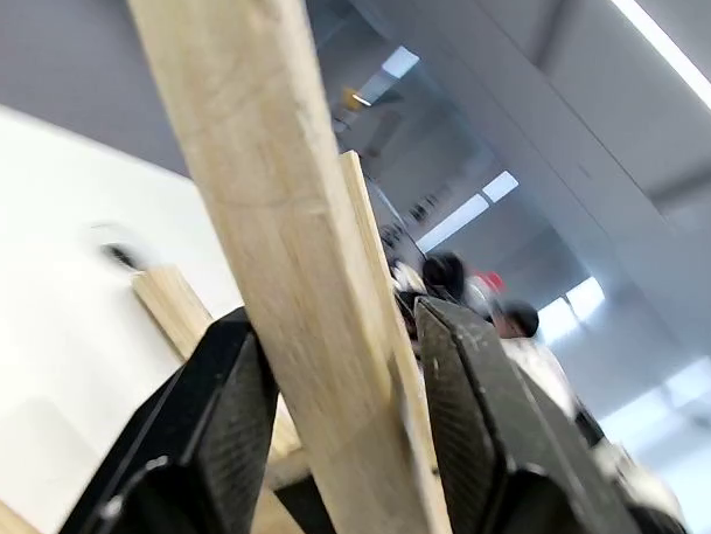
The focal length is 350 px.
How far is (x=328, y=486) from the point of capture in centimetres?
7.9

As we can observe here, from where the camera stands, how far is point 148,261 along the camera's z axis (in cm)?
36.1

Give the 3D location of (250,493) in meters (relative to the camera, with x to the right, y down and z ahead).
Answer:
(-0.020, 0.043, 0.065)

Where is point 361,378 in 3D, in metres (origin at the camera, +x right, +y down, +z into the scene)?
(0.001, 0.023, 0.071)

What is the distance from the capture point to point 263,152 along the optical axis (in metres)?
0.063

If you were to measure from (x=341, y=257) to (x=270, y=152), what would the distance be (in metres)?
0.022

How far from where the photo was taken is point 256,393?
0.070 m

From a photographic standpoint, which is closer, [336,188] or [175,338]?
[336,188]

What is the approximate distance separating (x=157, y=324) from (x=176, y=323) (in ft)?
0.060

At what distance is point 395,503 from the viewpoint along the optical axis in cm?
7.9

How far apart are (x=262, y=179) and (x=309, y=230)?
12mm

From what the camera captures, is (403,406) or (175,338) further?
(175,338)

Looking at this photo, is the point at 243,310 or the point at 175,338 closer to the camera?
the point at 243,310

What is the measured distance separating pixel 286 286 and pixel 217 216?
1.8 centimetres

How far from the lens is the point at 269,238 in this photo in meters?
0.066

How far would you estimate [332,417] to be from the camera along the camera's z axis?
74mm

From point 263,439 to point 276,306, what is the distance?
2.9 centimetres

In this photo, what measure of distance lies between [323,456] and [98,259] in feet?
1.045

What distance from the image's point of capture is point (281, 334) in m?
0.071

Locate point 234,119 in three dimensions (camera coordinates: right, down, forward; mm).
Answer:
(-21, -25, 62)

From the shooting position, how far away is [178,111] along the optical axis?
64 mm
